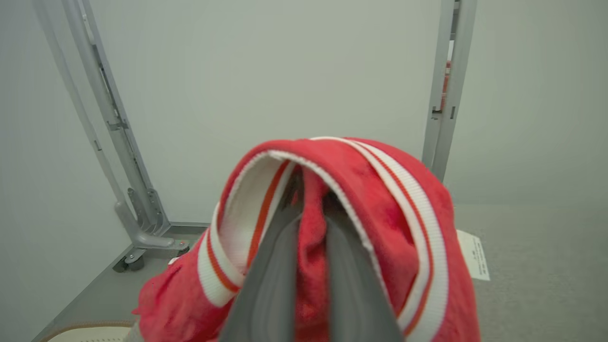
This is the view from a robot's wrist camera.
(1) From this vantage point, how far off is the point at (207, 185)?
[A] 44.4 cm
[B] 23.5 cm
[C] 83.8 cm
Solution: C
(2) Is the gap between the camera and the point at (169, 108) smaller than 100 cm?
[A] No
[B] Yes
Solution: B
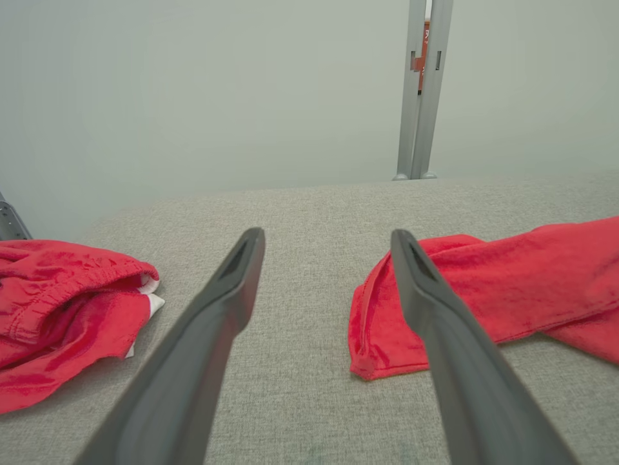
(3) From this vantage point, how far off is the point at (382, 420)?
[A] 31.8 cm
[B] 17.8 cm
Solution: B
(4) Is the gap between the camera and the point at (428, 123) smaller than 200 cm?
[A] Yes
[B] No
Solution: A
